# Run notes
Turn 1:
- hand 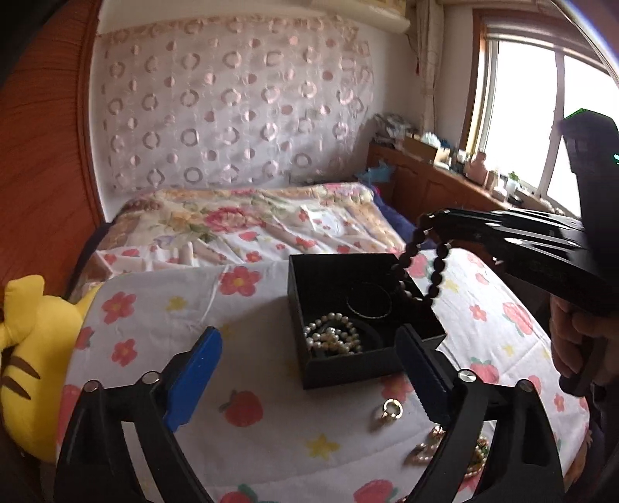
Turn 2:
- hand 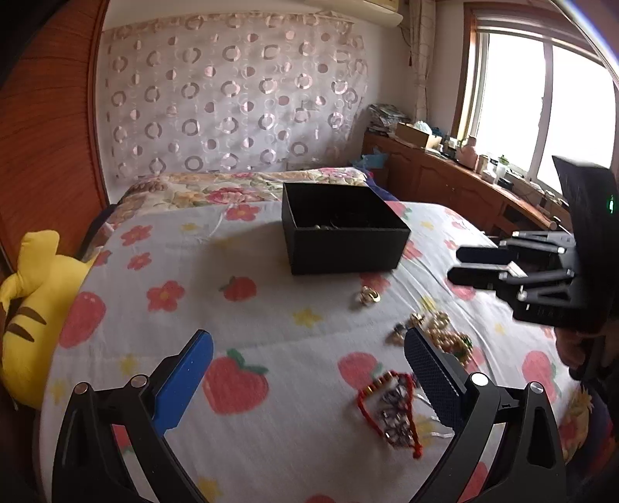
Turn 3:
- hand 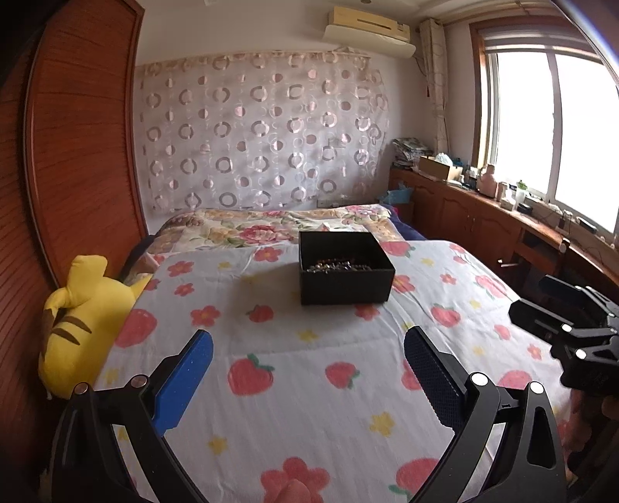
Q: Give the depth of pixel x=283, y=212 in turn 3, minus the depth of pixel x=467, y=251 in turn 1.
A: 1.018 m
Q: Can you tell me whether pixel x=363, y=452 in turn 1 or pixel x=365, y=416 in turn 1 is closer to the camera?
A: Pixel x=363, y=452 in turn 1
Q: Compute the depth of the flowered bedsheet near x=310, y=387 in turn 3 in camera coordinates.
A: Approx. 0.217 m
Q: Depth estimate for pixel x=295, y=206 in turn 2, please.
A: Approx. 0.322 m
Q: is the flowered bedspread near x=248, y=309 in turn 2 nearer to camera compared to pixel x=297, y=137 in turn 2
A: Yep
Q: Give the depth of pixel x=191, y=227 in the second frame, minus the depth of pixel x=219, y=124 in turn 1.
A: -1.213 m
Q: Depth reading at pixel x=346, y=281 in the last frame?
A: Approx. 0.307 m
